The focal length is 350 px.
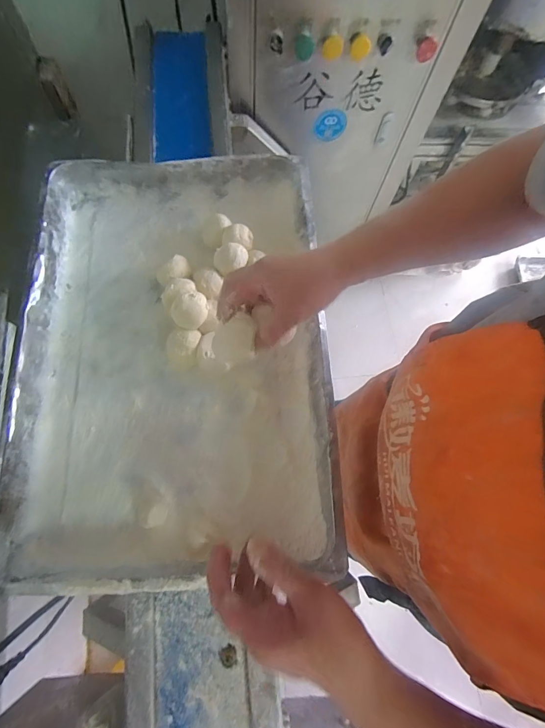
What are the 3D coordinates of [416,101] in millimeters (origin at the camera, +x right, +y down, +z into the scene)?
(340, -620, 882)

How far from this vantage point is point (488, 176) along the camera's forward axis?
0.329 meters

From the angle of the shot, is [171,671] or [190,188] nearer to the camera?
[171,671]

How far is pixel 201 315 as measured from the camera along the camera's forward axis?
1.525 feet

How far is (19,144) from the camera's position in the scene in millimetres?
1175

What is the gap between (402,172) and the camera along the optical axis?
43.05 inches

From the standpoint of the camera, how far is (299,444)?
44.1cm

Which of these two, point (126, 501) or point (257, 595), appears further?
point (126, 501)

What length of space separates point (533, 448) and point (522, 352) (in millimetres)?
55

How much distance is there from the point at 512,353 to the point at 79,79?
1.642 meters

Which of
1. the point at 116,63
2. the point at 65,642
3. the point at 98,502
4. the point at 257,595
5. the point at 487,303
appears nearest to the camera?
the point at 257,595

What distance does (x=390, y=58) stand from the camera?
78.1cm

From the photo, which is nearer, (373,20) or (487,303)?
(487,303)

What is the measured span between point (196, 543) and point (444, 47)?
105.6 centimetres

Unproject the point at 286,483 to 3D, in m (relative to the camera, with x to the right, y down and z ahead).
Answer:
(0.017, 0.152, 0.425)

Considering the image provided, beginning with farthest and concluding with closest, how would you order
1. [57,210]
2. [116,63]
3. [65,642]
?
[116,63]
[65,642]
[57,210]

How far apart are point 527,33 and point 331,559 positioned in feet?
4.008

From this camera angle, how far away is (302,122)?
886mm

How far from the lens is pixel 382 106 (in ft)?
2.872

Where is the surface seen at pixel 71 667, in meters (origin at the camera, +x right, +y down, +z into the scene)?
(-0.580, 0.874, 0.915)

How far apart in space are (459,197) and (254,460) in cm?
35.5

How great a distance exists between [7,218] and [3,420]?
1128mm

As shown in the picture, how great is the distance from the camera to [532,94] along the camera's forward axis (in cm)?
123.0
